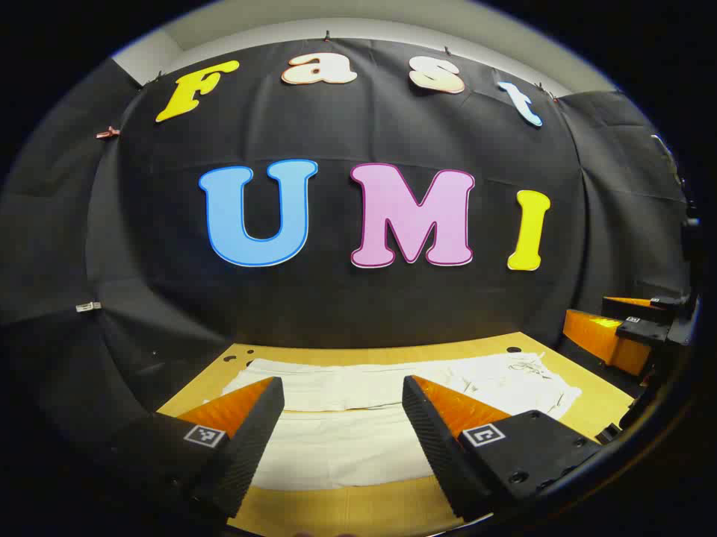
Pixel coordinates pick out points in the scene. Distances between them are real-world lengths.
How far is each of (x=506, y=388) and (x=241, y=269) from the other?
0.827 metres

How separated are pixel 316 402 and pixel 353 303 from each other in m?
0.332

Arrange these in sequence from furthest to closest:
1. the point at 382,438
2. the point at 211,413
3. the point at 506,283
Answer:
1. the point at 506,283
2. the point at 382,438
3. the point at 211,413

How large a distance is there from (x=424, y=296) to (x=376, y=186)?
0.381m

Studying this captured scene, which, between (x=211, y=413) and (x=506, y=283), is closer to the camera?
(x=211, y=413)

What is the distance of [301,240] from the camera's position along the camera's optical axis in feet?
2.016

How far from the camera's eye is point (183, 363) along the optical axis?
651 millimetres

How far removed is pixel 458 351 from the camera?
0.703 meters

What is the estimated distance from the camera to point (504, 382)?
491mm

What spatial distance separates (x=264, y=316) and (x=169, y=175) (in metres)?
0.626

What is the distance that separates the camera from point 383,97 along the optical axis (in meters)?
0.555

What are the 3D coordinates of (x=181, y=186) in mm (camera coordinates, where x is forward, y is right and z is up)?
(552, -546, 297)

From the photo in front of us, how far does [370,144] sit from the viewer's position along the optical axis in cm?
58.5

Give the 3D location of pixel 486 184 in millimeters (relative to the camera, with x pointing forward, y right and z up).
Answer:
(612, 392, 289)

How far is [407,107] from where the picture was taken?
565mm

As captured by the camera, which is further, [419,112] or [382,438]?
[419,112]

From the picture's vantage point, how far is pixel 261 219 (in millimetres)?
596

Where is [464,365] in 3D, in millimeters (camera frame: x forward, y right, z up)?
(617, 322, -327)

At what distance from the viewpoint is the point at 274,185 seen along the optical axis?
58.3 centimetres

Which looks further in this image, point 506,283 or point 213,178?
point 506,283

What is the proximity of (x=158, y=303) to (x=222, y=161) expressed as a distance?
0.590 m

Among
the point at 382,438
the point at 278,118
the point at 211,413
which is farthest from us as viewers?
the point at 278,118

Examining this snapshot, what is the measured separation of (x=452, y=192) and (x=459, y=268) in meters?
0.251
